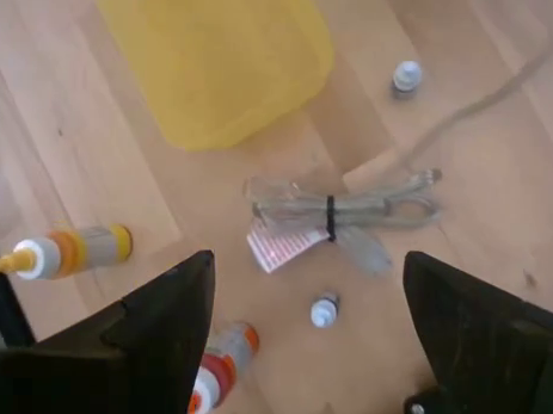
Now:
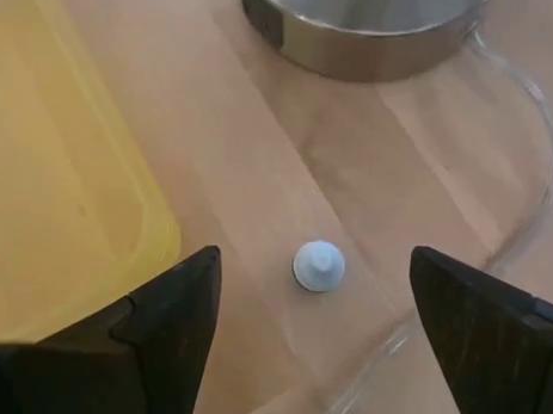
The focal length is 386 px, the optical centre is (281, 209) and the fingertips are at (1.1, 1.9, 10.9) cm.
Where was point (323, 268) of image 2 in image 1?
[410, 75]
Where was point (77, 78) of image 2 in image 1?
out of view
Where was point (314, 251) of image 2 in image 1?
[406, 66]
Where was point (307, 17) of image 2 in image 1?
out of view
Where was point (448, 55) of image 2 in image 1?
out of view
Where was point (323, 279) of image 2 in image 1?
[409, 83]
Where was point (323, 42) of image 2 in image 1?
out of view
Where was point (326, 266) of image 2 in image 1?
[412, 74]
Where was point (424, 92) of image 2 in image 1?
out of view
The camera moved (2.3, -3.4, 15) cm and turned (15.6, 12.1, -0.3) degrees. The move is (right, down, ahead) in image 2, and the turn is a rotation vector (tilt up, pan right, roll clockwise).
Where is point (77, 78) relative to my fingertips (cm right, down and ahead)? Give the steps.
In image 1: out of view, so can't triangulate
Depth by eye ≈ 18.5 cm
Right of the camera ≈ -9.9 cm
Down from the camera ≈ -6.4 cm
Offset = (right, down, depth) − fingertips = (-9.9, -6.4, 18.5) − (1.1, 1.9, 10.9) = (-11.0, -8.3, 7.6) cm
Between the fingers? no
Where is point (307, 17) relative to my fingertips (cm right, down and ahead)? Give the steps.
In image 1: out of view, so can't triangulate
Depth by eye ≈ 15.6 cm
Right of the camera = (x − centre x) × depth / focal length = (307 − 281) × 15.6 / 386 = 1.1 cm
Down from the camera = (y − centre y) × depth / focal length = (17 − 209) × 15.6 / 386 = -7.8 cm
Offset = (right, down, depth) − fingertips = (1.1, -7.8, 15.6) − (1.1, 1.9, 10.9) = (0.0, -9.7, 4.7) cm
Between the fingers? no
